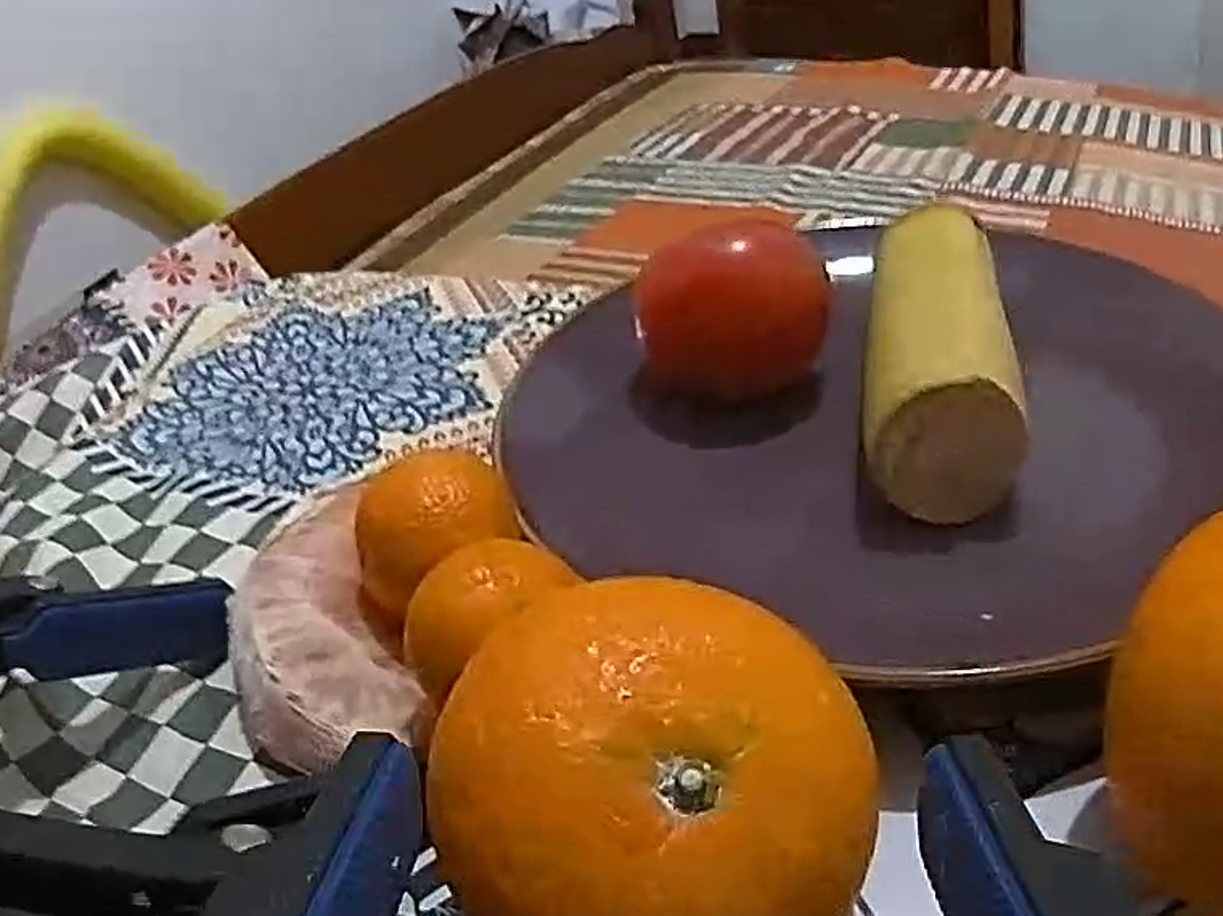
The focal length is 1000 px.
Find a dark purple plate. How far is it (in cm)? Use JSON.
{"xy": [1159, 410], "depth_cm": 22.3}
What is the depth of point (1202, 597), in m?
0.120
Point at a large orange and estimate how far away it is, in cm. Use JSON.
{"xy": [651, 801], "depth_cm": 11.4}
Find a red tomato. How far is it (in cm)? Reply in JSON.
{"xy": [732, 301], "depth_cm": 23.1}
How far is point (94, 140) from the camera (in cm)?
112.8
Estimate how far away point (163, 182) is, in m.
1.257
